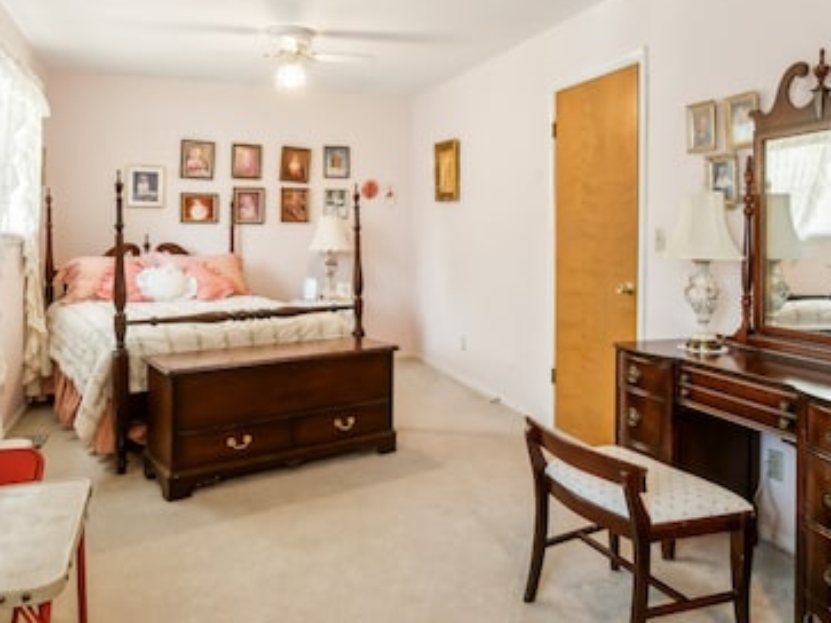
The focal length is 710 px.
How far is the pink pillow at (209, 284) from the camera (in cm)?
527.3
